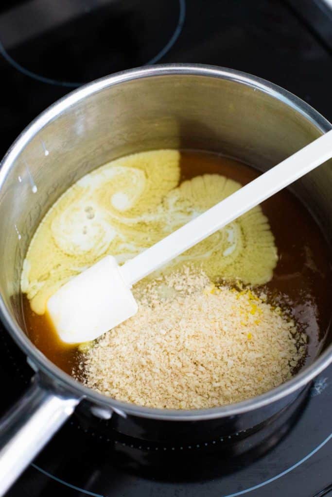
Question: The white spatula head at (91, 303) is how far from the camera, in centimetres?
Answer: 47.5cm

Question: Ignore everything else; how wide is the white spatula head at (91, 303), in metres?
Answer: 0.047m

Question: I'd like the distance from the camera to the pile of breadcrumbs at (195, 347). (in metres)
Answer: 0.481m

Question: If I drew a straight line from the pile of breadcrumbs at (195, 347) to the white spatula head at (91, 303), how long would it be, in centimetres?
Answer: 6.3cm

